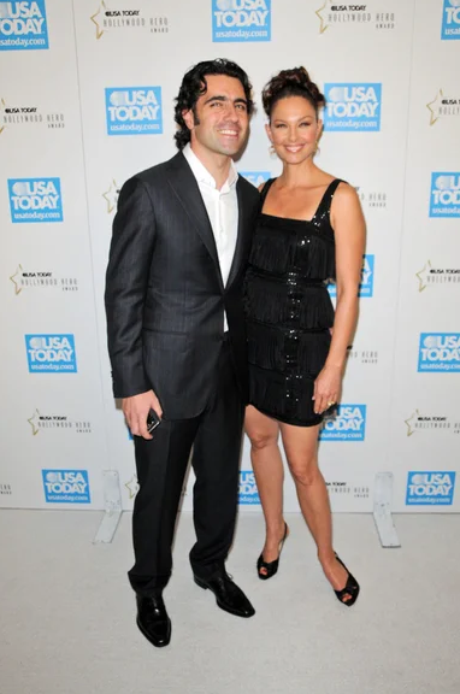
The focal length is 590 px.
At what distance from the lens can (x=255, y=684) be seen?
2073 mm

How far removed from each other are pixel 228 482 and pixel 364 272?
116 centimetres

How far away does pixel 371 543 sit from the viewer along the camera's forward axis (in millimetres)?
2847

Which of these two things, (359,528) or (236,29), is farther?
(359,528)

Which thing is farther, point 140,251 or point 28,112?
point 28,112

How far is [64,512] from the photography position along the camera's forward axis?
3164mm

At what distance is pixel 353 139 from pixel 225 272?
0.99 m

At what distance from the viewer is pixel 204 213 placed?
197cm

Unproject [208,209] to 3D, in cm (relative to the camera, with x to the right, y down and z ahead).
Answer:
(-7, -48, 206)

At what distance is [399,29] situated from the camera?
2.46 metres

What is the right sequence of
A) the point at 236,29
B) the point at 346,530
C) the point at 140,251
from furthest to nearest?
the point at 346,530 → the point at 236,29 → the point at 140,251

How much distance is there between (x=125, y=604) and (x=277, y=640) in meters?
0.66

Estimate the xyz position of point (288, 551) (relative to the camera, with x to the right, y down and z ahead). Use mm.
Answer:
(277, 969, 2792)

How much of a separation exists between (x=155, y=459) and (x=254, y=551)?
0.95 meters

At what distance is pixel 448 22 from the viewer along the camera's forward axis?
2442mm

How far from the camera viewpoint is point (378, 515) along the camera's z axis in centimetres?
304

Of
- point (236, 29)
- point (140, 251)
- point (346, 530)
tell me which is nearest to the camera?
point (140, 251)

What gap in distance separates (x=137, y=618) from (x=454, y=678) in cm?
118

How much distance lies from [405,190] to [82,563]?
226 centimetres

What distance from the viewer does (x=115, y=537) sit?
9.62 feet

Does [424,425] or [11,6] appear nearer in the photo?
[11,6]

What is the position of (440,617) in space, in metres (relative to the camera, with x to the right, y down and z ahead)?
(0.84, 1.09, 2.37)

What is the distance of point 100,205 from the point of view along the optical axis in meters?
2.70
